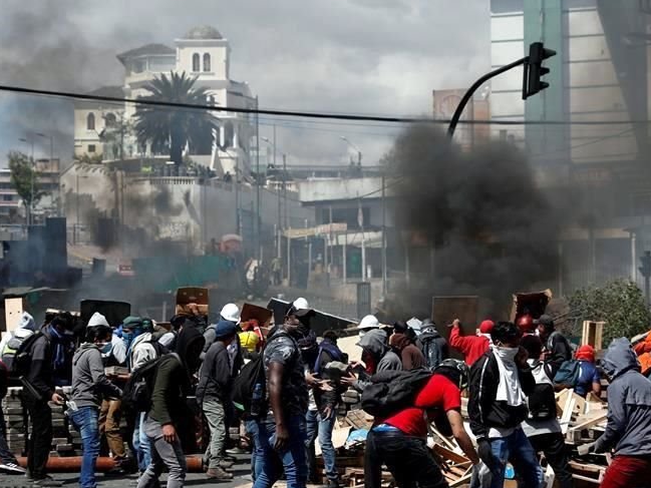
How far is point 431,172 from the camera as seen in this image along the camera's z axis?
3442 cm

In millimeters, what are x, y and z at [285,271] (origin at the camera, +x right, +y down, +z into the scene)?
(-2181, 1477, 65272)

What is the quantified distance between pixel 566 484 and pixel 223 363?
13.0 feet

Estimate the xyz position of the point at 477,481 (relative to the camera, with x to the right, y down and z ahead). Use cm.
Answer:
(119, 186, 928)

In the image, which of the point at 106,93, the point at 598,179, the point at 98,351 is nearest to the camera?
the point at 98,351

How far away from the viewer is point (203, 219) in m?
67.4

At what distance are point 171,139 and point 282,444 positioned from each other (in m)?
66.3

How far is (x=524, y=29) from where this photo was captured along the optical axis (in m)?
65.8

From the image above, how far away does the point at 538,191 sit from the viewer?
35.1m

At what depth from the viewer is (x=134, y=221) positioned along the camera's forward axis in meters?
60.9

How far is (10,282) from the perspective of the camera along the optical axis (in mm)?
44837

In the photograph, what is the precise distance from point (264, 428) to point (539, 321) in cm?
835

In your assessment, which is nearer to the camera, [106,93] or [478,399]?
[478,399]

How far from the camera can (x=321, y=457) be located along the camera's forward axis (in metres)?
12.0

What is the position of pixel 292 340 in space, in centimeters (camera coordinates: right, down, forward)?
(-24, 69, 855)

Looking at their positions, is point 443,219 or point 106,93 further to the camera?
point 106,93

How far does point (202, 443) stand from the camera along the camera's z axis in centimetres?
1434

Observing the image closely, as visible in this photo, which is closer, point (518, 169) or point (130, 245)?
point (518, 169)

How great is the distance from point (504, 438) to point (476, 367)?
1.74ft

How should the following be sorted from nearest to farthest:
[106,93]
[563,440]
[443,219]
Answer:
1. [563,440]
2. [443,219]
3. [106,93]

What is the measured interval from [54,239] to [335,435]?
34286 millimetres

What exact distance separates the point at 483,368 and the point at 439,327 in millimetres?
13766

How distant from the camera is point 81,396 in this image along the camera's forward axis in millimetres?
10889
